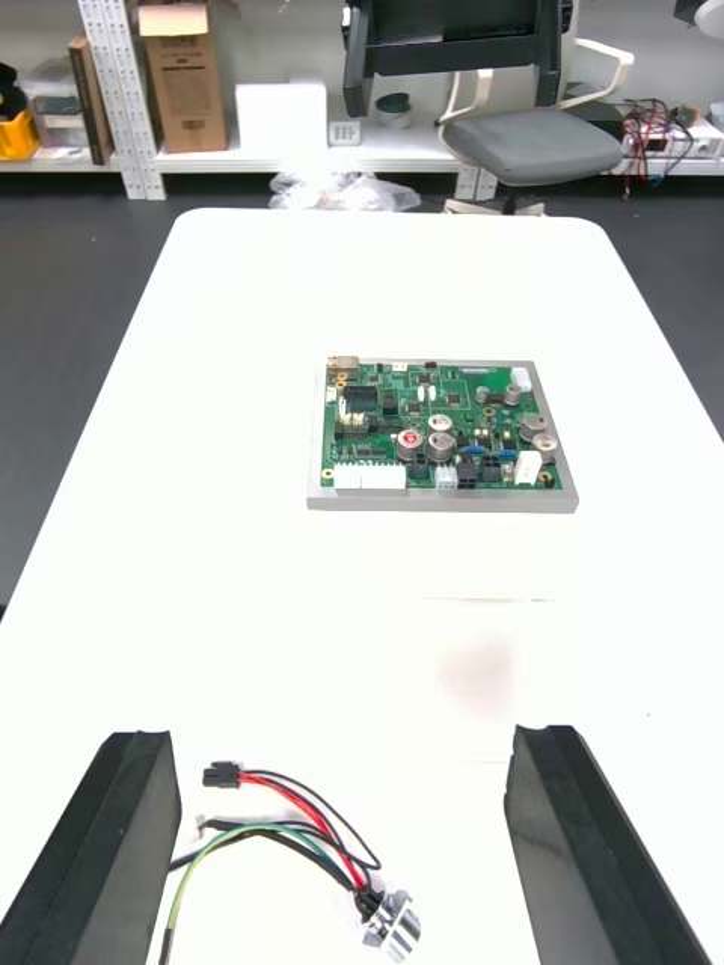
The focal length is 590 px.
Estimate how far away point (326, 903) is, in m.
0.378
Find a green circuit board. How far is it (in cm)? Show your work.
Position in the image: (362, 413)
Opposite edges: (325, 421), (529, 431)
Size in pixels = sqrt((529 - 325)^2 + (431 - 421)^2) = 204 px
Physical size: about 16.1 cm
Distance = focal length * physical size / size in pixels = 590 * 16.1 / 204 = 46.6 cm
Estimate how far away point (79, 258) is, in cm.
220.3
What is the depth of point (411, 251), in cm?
96.1
